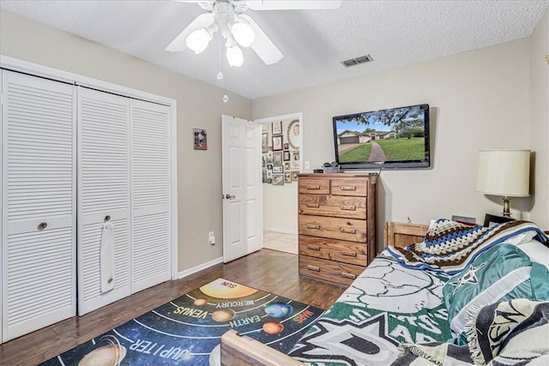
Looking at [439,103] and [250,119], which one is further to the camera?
[250,119]

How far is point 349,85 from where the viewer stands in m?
3.29

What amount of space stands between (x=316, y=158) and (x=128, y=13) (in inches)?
98.9

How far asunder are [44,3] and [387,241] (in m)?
3.47

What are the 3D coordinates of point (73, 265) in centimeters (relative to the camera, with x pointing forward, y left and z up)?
(226, 174, -71)

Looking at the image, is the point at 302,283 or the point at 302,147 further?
the point at 302,147

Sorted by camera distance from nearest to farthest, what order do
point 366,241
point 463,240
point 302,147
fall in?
point 463,240 → point 366,241 → point 302,147

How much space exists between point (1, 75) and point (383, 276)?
3.06 m

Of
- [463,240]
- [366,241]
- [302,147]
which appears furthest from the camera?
[302,147]

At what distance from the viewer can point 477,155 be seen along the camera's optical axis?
2.56 m

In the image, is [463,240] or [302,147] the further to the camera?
[302,147]

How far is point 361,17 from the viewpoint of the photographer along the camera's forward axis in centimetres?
198

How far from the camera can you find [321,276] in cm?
298

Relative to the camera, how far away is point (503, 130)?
2.45m

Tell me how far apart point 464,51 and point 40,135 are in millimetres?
3876

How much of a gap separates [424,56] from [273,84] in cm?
176

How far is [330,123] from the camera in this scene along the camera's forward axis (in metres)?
3.45

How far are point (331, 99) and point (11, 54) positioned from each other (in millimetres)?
3082

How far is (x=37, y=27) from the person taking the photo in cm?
204

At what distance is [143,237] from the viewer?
110 inches

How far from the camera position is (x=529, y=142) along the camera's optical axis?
232 centimetres

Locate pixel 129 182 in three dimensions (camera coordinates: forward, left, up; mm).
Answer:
(2658, 1470, 9)

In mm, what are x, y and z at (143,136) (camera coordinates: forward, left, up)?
(2777, 1390, 492)
